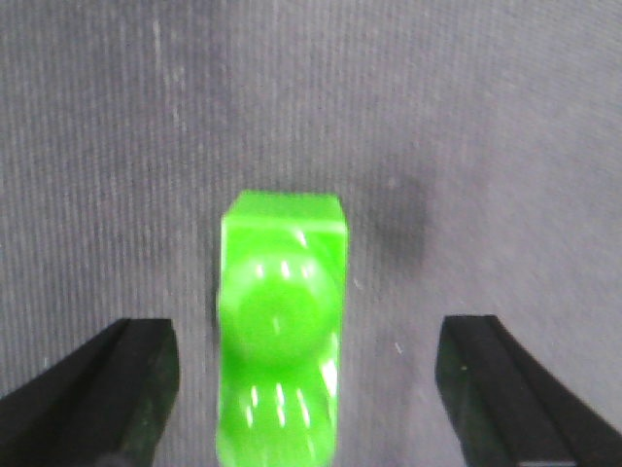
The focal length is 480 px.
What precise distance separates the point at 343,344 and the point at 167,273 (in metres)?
0.062

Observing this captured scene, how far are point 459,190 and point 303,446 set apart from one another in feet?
0.280

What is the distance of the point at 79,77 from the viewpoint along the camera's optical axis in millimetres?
143

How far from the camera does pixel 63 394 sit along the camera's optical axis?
78 millimetres

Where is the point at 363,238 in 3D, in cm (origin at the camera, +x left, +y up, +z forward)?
(-2.0, -0.8, 15.2)

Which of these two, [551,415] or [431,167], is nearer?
[551,415]

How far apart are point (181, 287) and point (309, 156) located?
0.060m

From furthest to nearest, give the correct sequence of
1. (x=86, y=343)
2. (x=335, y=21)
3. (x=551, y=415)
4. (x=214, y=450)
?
(x=214, y=450), (x=335, y=21), (x=86, y=343), (x=551, y=415)

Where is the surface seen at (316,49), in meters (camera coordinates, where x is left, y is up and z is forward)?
(-0.005, 0.047, 0.140)

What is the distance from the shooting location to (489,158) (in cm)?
14.6

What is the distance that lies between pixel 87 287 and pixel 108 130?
51 mm

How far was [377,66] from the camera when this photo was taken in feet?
0.463

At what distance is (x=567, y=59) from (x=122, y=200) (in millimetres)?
139

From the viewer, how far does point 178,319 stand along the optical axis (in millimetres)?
159

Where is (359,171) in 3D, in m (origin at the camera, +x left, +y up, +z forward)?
(-0.018, 0.012, 0.148)

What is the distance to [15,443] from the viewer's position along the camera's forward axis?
6.6 cm

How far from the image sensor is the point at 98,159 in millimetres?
148

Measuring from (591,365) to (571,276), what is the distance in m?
0.032

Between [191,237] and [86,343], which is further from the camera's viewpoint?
[191,237]

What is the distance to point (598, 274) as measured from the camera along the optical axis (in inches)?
6.03

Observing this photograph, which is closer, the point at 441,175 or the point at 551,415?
the point at 551,415

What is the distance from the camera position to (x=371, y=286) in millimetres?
156

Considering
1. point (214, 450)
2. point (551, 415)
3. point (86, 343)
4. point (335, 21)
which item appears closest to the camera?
point (551, 415)
